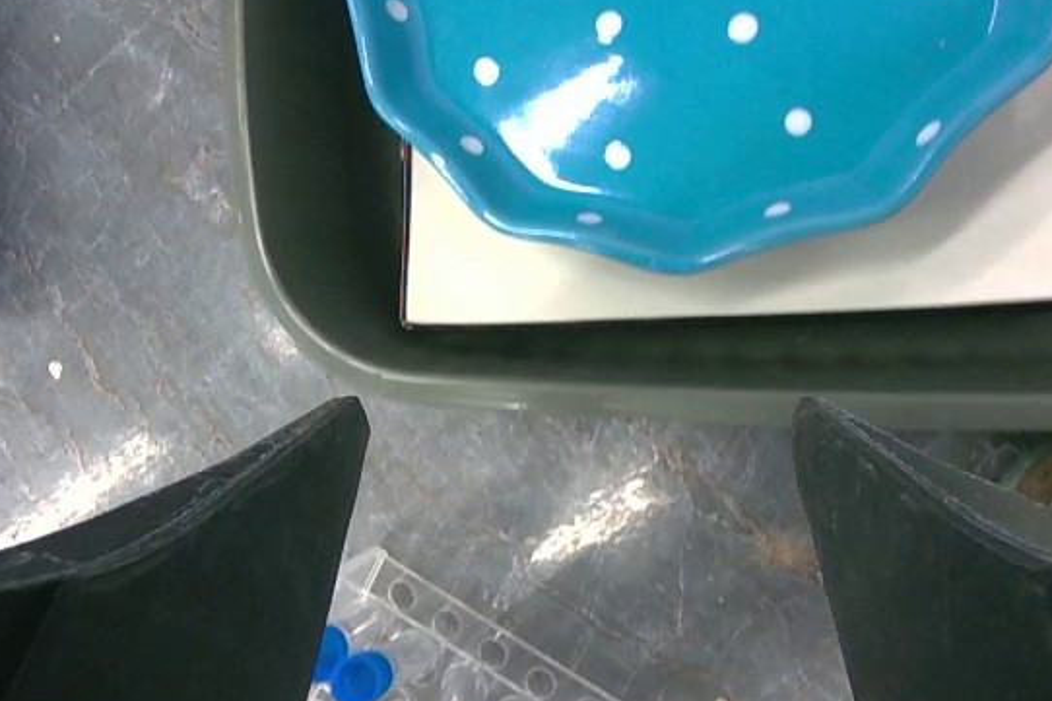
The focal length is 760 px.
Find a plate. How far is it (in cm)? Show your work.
Pixel: (664, 59)
Edge pixels: (361, 62), (1051, 62)
Apparent span = 1051 - 361 = 690 px
True span ≈ 17.5 cm
Depth = focal length * true span / apparent span = 760 * 17.5 / 690 = 19.3 cm
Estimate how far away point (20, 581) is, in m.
0.066
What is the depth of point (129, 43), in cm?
30.3
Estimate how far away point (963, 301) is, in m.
0.200
